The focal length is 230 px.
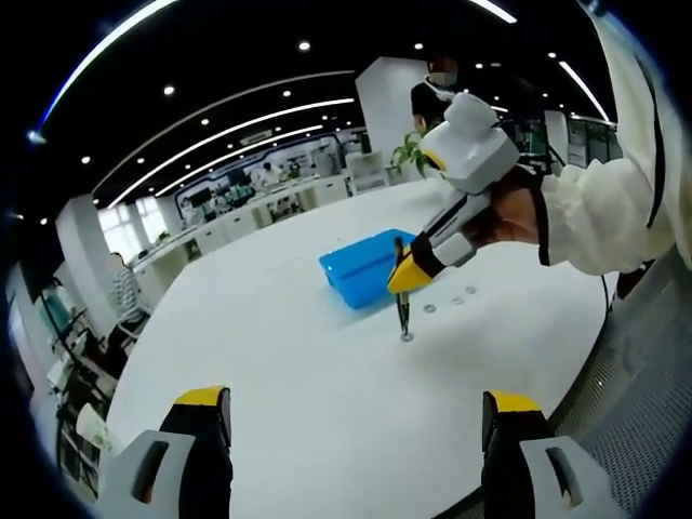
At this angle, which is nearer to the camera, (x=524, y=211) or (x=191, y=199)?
(x=524, y=211)

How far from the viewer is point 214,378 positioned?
0.877ft

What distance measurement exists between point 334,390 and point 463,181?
238 millimetres

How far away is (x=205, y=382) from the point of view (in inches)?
10.36

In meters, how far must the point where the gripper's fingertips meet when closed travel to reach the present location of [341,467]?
0.114

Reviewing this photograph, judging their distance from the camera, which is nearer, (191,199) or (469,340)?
(469,340)

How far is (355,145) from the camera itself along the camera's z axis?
16.574 ft

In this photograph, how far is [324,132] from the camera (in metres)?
4.782

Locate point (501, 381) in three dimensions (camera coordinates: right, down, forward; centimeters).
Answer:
(14.5, 10.3, 18.2)

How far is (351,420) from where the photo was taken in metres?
0.193

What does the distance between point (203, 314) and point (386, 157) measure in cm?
348.7

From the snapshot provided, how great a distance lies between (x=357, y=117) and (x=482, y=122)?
230.94 inches

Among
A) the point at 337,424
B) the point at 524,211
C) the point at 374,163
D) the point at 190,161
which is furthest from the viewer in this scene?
the point at 190,161

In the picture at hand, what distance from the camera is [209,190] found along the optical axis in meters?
4.394

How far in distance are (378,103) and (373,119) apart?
345 millimetres

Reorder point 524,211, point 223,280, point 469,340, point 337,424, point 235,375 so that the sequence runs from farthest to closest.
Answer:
point 223,280
point 235,375
point 469,340
point 337,424
point 524,211

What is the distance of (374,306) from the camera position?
13.31 inches

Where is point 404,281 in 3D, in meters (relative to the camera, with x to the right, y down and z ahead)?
(0.044, 0.002, 0.212)

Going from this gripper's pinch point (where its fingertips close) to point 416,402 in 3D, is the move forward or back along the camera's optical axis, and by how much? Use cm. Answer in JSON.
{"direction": "forward", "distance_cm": 7.8}

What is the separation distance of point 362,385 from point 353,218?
2.046ft

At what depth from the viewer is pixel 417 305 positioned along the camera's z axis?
0.318 m

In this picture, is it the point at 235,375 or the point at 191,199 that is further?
the point at 191,199

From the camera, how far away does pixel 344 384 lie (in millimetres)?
233

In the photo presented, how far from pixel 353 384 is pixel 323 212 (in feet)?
2.781

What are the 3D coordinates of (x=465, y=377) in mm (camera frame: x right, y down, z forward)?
(110, 101, 201)

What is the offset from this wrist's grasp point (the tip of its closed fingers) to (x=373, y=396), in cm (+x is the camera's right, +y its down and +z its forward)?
(1.2, 6.1, 9.7)

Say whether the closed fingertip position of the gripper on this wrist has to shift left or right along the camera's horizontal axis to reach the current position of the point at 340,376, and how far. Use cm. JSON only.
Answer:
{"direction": "left", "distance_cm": 2.4}
